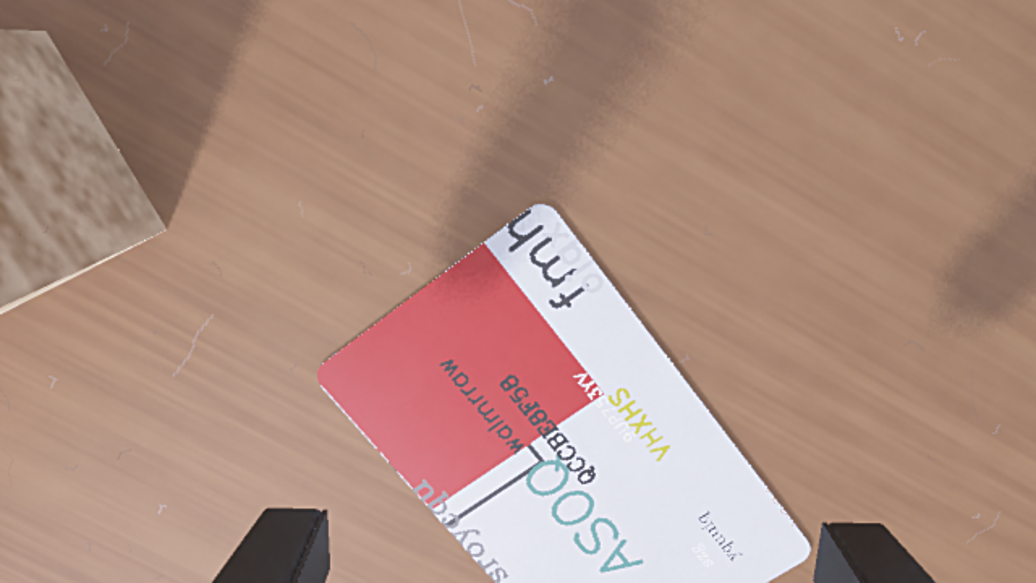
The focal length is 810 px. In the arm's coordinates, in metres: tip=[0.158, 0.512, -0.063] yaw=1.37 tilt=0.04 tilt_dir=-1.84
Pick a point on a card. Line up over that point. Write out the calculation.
Card: at (556, 426)
Spot straight below the gripper: (570, 457)
Gap right in the image ≈ -0.003 m
Gap up in the image ≈ 0.006 m
Image right, in the arm's axes = (cos(yaw), sin(yaw)) = (cos(1.37), sin(1.37)) = (0.199, 0.980)
Image up, in the arm's axes = (-sin(yaw), cos(yaw)) = (-0.980, 0.199)
Move = gap right * image right + gap up * image up = -0.003 * (0.199, 0.980) + 0.006 * (-0.980, 0.199) = (-0.006, -0.002) m
Target = tip + move = (0.158, 0.512) + (-0.006, -0.002) = (0.152, 0.510) m
Distance to move = sqrt((-0.006)^2 + (-0.002)^2) = 0.006 m
Lined up before the move (within 0.02 m)? 0.006 < 0.02, so yes
